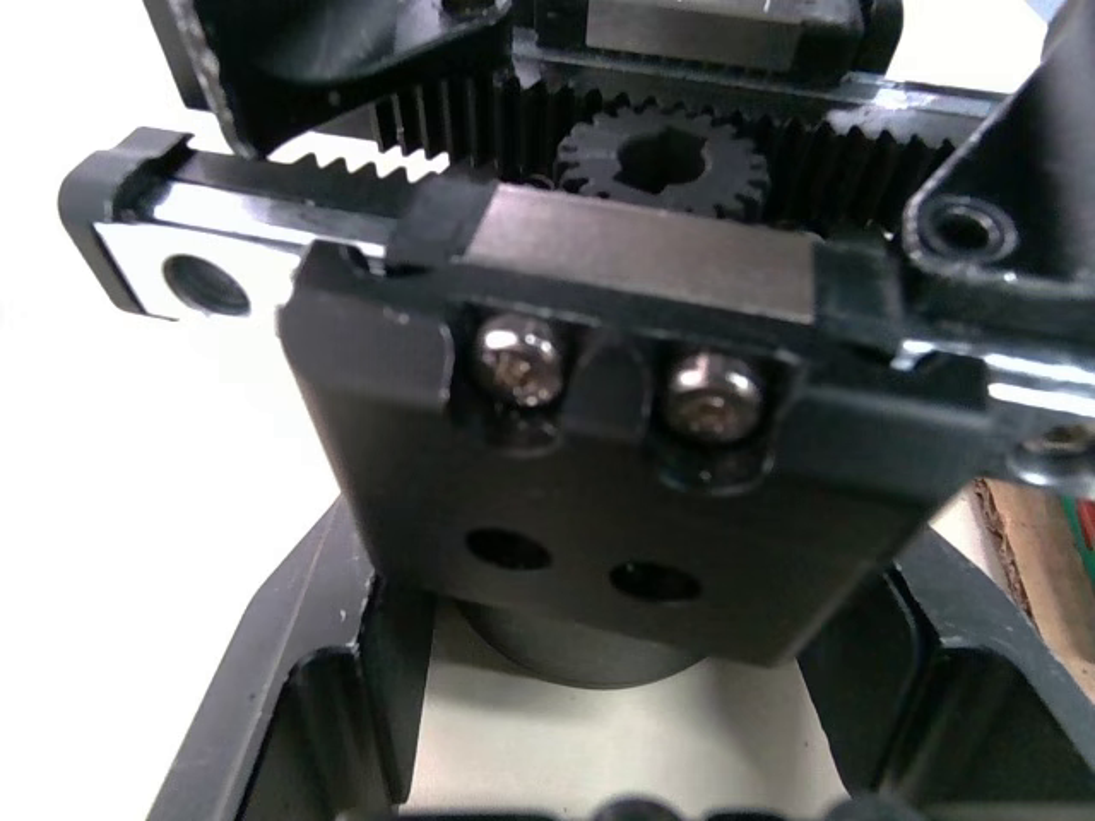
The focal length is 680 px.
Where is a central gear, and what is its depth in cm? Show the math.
Pixel: (659, 158)
Endpoints: (562, 141), (766, 175)
Size in the image = sqrt((766 - 562)**2 + (175 - 141)**2) = 207 px
Actual size ~ 1.6 cm
Depth = focal length * actual size / size in the image = 680 * 1.6 / 207 = 5.3 cm
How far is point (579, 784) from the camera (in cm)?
7.8
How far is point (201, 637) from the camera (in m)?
0.082
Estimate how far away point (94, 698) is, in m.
0.077
